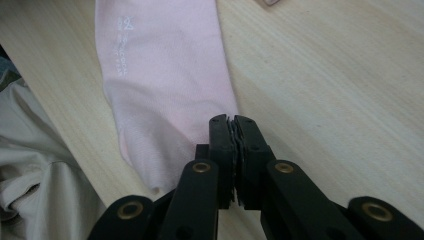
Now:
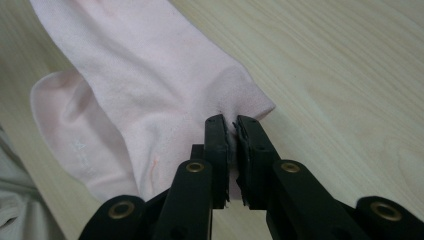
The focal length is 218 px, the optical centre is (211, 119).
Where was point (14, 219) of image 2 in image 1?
[38, 185]
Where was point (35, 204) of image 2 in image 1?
[61, 165]
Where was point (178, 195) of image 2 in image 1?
on the gripper
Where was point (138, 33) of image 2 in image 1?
out of view
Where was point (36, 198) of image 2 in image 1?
[62, 158]
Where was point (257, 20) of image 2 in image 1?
out of view
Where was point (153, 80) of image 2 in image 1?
out of view
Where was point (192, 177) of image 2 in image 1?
on the gripper
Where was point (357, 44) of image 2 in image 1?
out of view
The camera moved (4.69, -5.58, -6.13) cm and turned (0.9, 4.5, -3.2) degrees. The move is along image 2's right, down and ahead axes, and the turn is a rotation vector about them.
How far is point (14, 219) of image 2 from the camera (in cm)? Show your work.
Match in image 1: (38, 185)
Lens distortion: small
With the camera's turn undone = (38, 185) rotated by (-0.9, -4.5, 3.2) degrees = (3, 183)
Shift in y = 183 − 219 = -36 px
Pixels from centre = 183 − 119 = 64 px
Depth = (focal length × move down − pixels from centre × move ahead) ÷ shift = (218 × (-5.58) − 64 × (-6.13)) ÷ (-36) = (-1216.44 − (-392.32)) ÷ (-36) = -824.12 ÷ (-36) = 22.9 cm
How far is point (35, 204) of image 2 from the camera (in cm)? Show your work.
Match in image 1: (61, 165)
Lens distortion: small
With the camera's turn undone = (61, 165) rotated by (-0.9, -4.5, 3.2) degrees = (31, 162)
Shift in y = 162 − 204 = -42 px
Pixels from centre = 162 − 119 = 43 px
Depth = (focal length × move down − pixels from centre × move ahead) ÷ shift = (218 × (-5.58) − 43 × (-6.13)) ÷ (-42) = (-1216.44 − (-263.59)) ÷ (-42) = -952.85 ÷ (-42) = 22.7 cm
